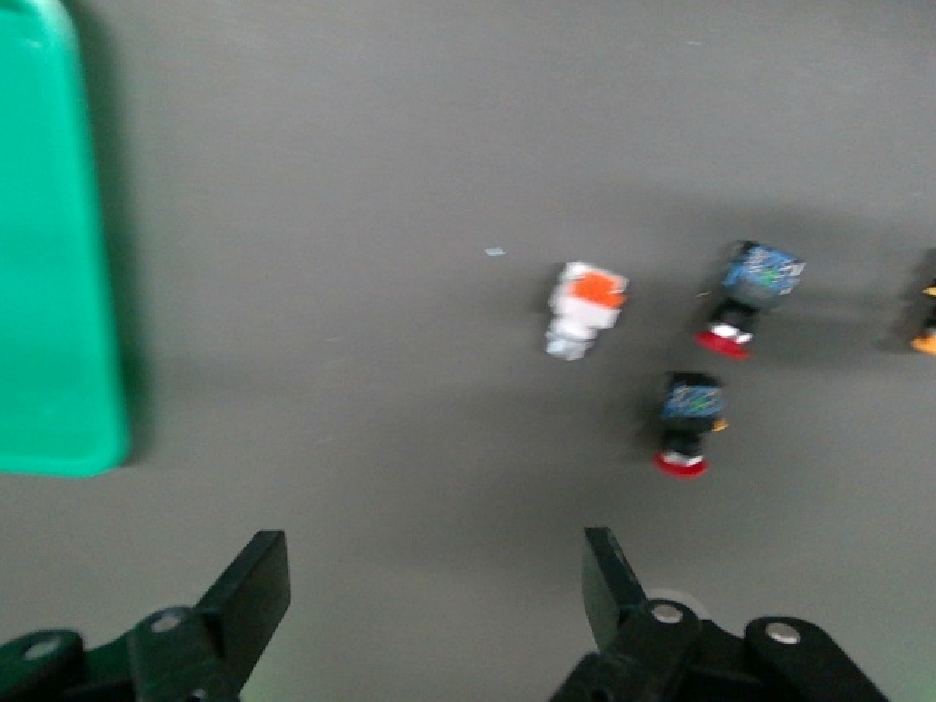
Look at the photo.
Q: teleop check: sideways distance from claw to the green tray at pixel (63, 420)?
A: 30 cm left
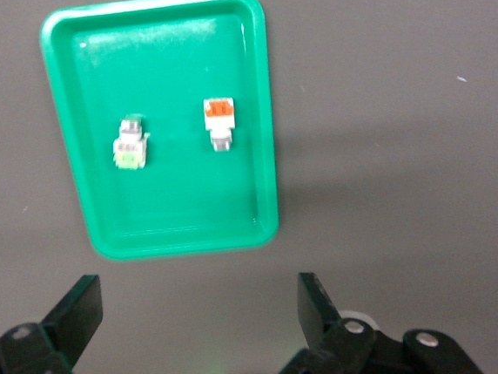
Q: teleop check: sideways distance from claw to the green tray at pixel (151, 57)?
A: 8 cm left
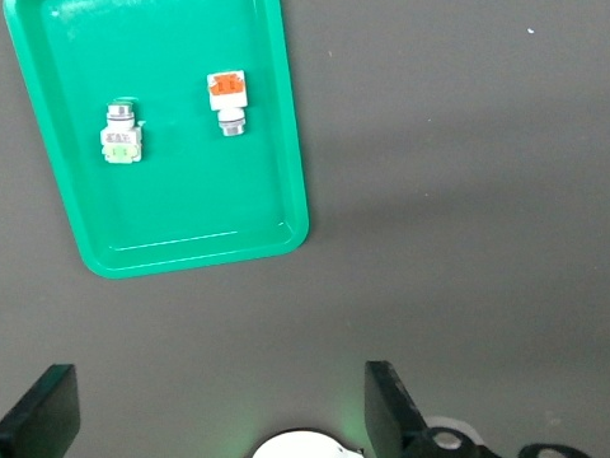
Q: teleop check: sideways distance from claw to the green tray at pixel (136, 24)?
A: 11 cm left
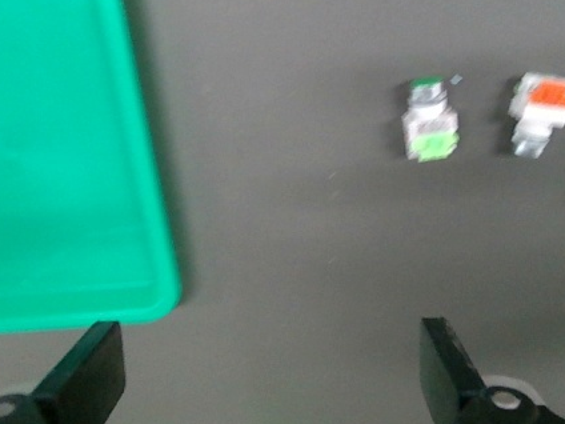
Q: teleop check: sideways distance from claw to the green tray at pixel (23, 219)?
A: 25 cm left
